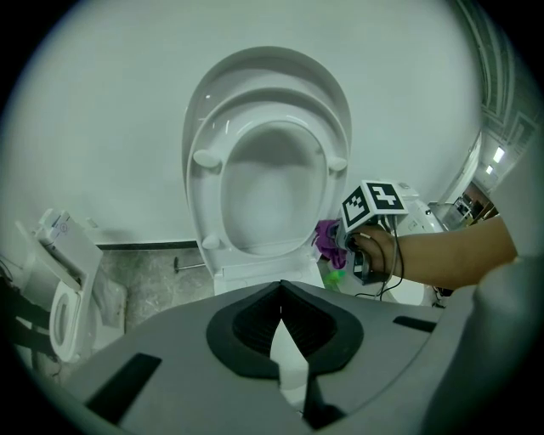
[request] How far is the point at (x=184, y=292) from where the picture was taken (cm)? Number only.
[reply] 68
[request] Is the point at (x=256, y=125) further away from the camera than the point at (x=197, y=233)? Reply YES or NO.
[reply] NO
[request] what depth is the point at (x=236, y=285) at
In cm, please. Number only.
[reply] 37
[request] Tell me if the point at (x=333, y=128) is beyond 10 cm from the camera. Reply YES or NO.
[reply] YES
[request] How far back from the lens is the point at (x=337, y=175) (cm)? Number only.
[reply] 27
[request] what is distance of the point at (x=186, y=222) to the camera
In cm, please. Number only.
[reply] 73
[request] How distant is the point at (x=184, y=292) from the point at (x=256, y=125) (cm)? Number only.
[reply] 100
